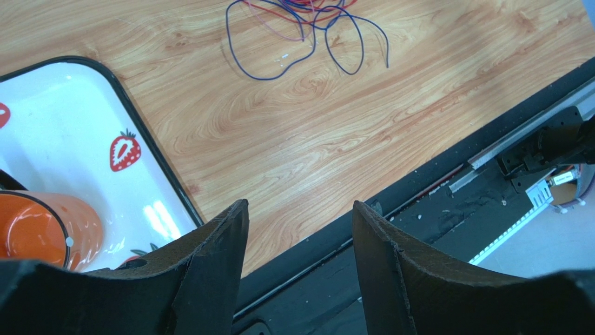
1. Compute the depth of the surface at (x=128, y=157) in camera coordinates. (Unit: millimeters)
315 mm
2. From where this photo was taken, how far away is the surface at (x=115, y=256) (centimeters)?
30.6 cm
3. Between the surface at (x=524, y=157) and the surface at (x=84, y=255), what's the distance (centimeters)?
57.5 cm
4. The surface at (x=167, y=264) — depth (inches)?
2.8 in
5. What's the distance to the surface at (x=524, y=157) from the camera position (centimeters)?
46.0 cm
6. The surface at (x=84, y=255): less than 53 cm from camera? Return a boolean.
True
